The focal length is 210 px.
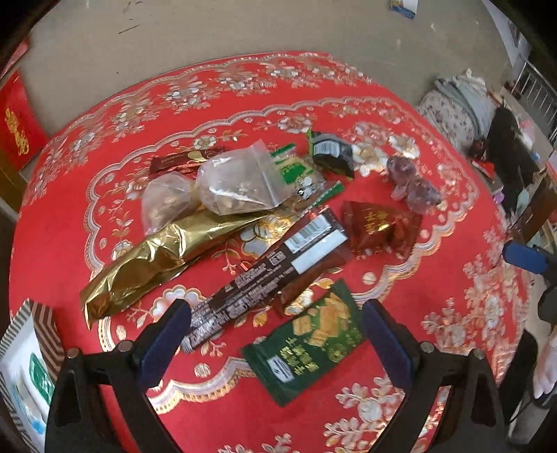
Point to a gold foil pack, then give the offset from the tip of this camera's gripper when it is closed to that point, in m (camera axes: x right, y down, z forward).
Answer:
[160,258], offset (-0.082, -0.022, 0.007)

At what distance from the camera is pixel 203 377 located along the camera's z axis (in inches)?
4.95

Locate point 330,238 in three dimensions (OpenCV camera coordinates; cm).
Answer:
(3.7, -0.1, 13.9)

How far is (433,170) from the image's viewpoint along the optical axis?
0.248 metres

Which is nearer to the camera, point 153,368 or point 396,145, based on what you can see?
point 153,368

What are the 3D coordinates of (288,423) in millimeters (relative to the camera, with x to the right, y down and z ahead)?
(10, 136, 115)

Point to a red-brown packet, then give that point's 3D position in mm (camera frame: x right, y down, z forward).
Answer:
(379, 226), at (86, -11, 162)

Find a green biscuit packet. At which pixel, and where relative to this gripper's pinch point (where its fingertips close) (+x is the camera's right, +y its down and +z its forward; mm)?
(310,339), offset (24, 34, 5)

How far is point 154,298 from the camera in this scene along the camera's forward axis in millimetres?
147

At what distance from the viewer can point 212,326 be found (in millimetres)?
134

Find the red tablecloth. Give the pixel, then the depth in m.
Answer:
(435, 306), 0.161 m

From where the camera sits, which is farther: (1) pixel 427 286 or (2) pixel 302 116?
(2) pixel 302 116

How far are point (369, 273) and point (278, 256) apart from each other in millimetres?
89

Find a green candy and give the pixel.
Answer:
(40, 372)

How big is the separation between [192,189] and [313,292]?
0.123 meters

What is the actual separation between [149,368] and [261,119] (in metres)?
0.285

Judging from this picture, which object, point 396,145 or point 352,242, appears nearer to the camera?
point 352,242

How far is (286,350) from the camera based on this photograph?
131mm

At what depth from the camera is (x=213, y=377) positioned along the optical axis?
127 millimetres

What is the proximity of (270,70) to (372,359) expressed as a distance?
49.4cm

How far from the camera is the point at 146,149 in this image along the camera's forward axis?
0.711 ft

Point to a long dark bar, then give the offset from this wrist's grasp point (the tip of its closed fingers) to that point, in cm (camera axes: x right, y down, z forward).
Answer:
(264, 275), offset (-0.7, -1.2, 0.5)

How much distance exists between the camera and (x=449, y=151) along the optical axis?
28.3cm
